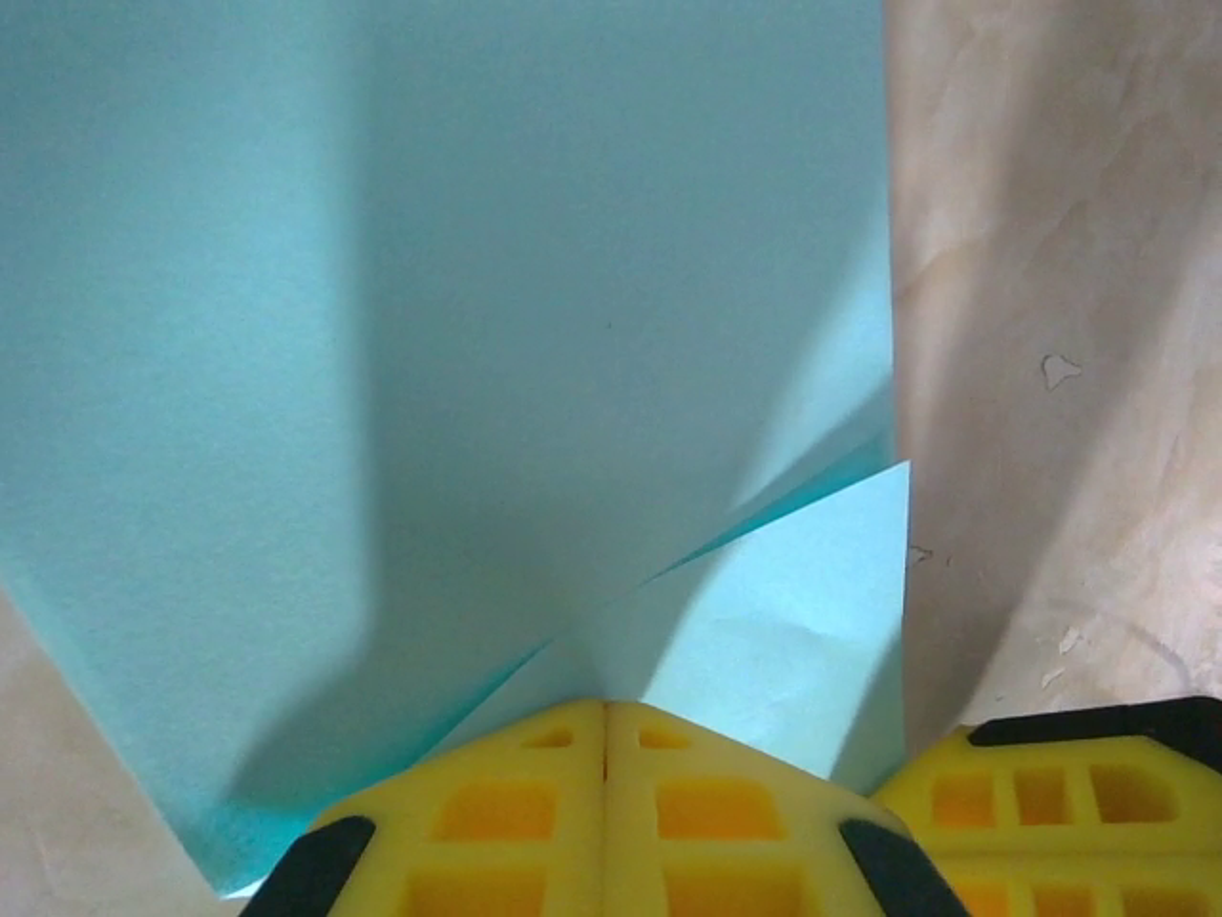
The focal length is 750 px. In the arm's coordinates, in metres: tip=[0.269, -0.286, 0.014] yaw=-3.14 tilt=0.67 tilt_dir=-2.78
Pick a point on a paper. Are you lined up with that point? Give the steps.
Paper: at (426, 319)
Where the gripper would land if lowered straight down: (598, 734)
Gap right in the picture ≈ -0.020 m
Gap up in the picture ≈ 0.052 m
Picture right, in the arm's axes = (cos(yaw), sin(yaw)) = (cos(-3.14), sin(-3.14)) = (-1.000, -0.002)
Picture up, in the arm's axes = (-sin(yaw), cos(yaw)) = (0.002, -1.000)
Move = gap right · picture right + gap up · picture up = -0.020 · (-1.000, -0.002) + 0.052 · (0.002, -1.000) = (0.020, -0.052) m
Goal = tip + move = (0.269, -0.286) + (0.020, -0.052) = (0.289, -0.338) m
Length of the move = √(0.020² + (-0.052)²) = 0.056 m
Lined up (within 0.02 m)? 0.056 ≥ 0.02, so no
